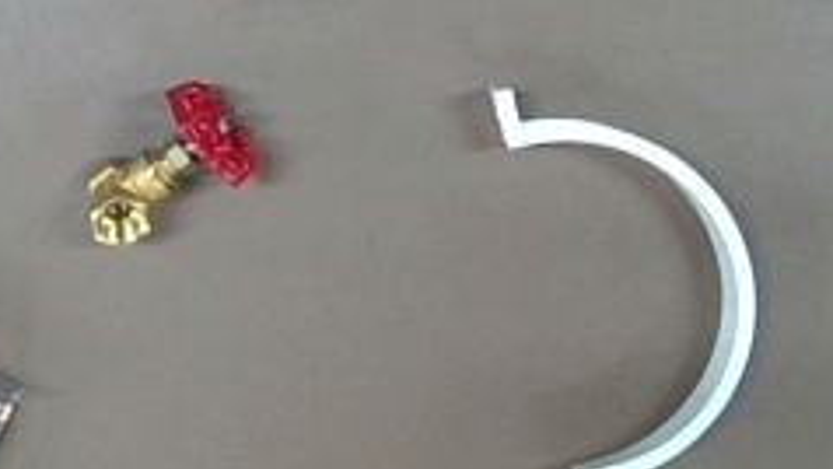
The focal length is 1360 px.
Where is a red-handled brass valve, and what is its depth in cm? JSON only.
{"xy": [215, 145], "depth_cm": 56.8}
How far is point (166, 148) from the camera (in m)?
0.586
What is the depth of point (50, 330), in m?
0.629
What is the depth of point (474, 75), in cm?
60.0
